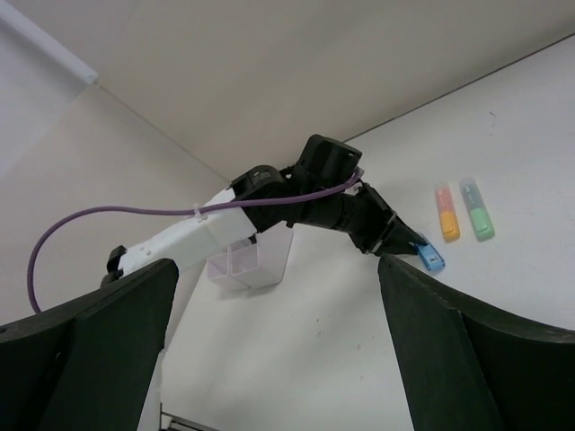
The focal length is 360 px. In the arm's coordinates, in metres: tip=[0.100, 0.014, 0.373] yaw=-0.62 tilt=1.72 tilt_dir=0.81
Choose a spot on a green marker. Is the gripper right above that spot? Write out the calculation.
Green marker: at (482, 224)
Going straight down, the gripper lands: below the image
Gap right in the image ≈ 0.063 m
Gap up in the image ≈ 0.275 m
Image right, in the arm's axes = (cos(yaw), sin(yaw)) = (cos(-0.62), sin(-0.62)) = (0.814, -0.581)
Image up, in the arm's axes = (-sin(yaw), cos(yaw)) = (0.581, 0.814)
Move = gap right × image right + gap up × image up = 0.063 × (0.814, -0.581) + 0.275 × (0.581, 0.814) = (0.211, 0.187) m
New position = tip + move = (0.100, 0.014) + (0.211, 0.187) = (0.311, 0.201) m
Distance to move = √(0.211² + 0.187²) = 0.282 m
Lined up (within 0.02 m)? 0.282 ≥ 0.02, so no
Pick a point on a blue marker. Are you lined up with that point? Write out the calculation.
Blue marker: at (432, 259)
Going straight down, the gripper lands: below the image
Gap right in the image ≈ -0.019 m
Gap up in the image ≈ 0.262 m
Image right, in the arm's axes = (cos(yaw), sin(yaw)) = (cos(-0.62), sin(-0.62)) = (0.814, -0.581)
Image up, in the arm's axes = (-sin(yaw), cos(yaw)) = (0.581, 0.814)
Move = gap right × image right + gap up × image up = -0.019 × (0.814, -0.581) + 0.262 × (0.581, 0.814) = (0.137, 0.224) m
New position = tip + move = (0.100, 0.014) + (0.137, 0.224) = (0.237, 0.238) m
Distance to move = √(0.137² + 0.224²) = 0.263 m
Lined up (within 0.02 m)? 0.263 ≥ 0.02, so no
